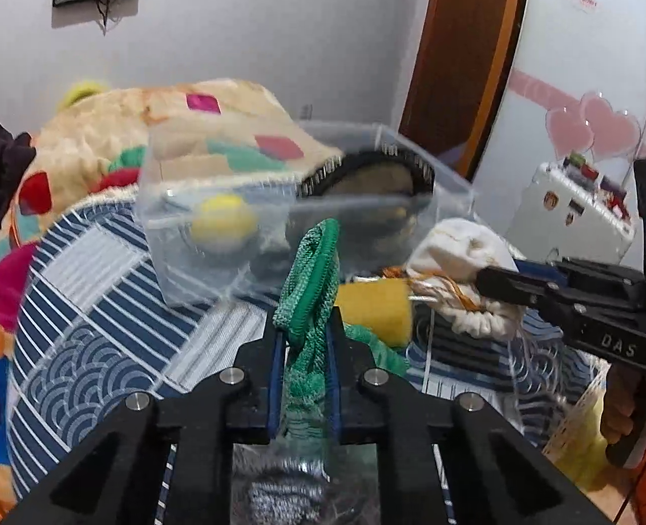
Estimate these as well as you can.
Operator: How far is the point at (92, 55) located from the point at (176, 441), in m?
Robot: Roughly 1.523 metres.
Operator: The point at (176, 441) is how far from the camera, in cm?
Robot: Roughly 6.2 centimetres.
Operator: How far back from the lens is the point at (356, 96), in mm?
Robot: Roughly 1892 millimetres.
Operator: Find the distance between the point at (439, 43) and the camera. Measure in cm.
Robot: Roughly 163.4 centimetres.
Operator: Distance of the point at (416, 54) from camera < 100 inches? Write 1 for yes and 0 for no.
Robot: 1
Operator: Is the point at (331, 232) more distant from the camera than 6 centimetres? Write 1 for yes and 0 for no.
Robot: 1
